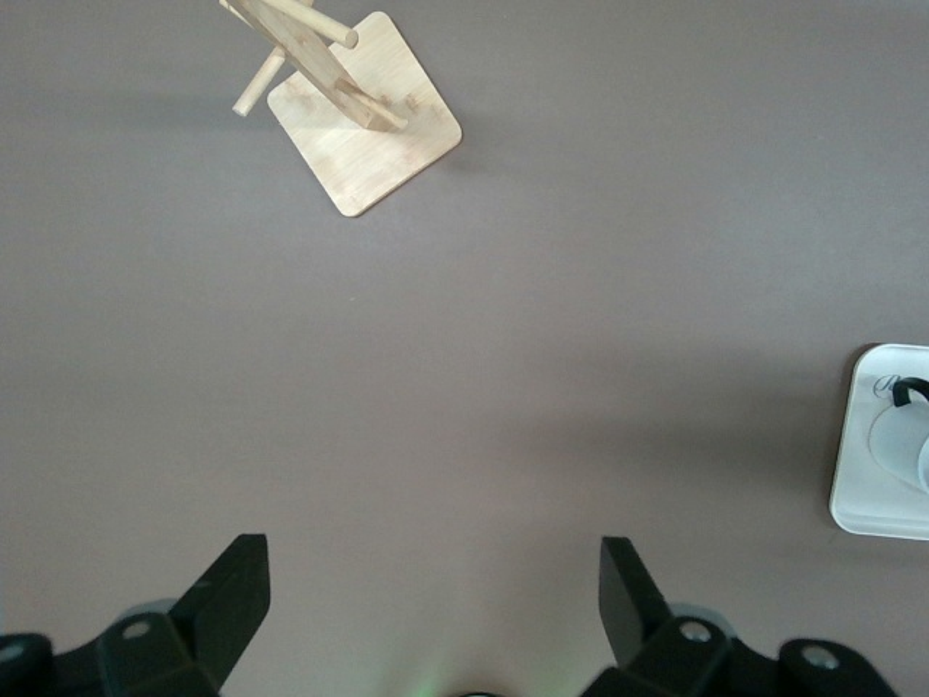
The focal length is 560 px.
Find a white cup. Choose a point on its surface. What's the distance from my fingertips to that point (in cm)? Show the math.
Where the fingertips would meet: pixel (433, 567), depth ≈ 16.4 cm
White cup: pixel (897, 439), depth ≈ 58.6 cm
Forward = object depth − fingertip depth = 58.6 − 16.4 = 42.2 cm
Right of the fingertips ≈ 46.1 cm
Down from the fingertips ≈ 2.7 cm
Total distance = √(forward² + right² + down²) = √(42.2² + 46.1² + 2.7²) = 62.6 cm
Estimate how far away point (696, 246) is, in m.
0.615
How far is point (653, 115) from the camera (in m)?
0.598
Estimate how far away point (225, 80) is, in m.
0.620
